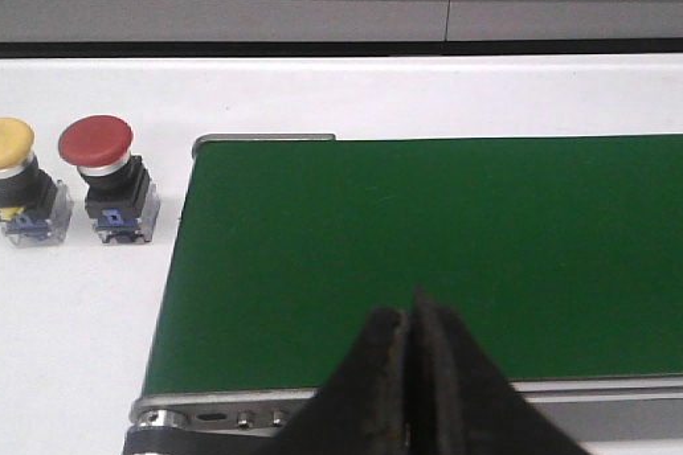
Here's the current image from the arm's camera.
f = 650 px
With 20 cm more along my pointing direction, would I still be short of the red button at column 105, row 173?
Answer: Yep.
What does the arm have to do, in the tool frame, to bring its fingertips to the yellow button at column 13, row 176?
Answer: Left 21.0 cm, down 4.0 cm, forward 24.5 cm.
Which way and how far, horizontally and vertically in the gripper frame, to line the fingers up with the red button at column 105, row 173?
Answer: Left 16.2 cm, down 3.9 cm.
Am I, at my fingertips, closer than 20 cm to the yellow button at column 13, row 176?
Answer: Nope.
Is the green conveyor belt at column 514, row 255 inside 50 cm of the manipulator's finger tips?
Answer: Yep.
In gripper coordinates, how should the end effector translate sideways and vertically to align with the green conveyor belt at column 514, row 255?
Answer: Right 5.5 cm, down 6.6 cm.
